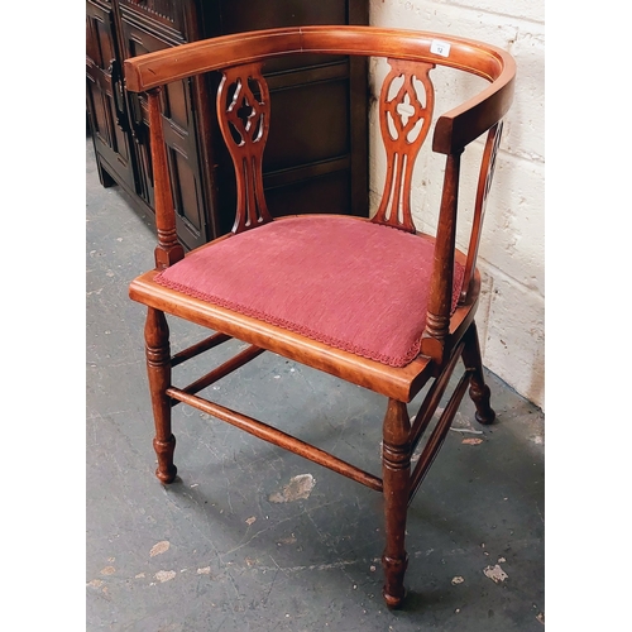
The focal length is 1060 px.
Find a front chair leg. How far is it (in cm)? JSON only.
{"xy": [395, 498], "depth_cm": 149.2}
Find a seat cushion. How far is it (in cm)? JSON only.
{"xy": [322, 281], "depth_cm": 150.4}
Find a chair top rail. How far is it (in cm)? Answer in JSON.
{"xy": [348, 44], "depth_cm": 167.5}
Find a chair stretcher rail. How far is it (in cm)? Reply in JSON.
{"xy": [278, 437], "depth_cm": 157.8}
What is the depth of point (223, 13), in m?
1.92
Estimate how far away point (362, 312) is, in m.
1.45
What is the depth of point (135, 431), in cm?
192.9
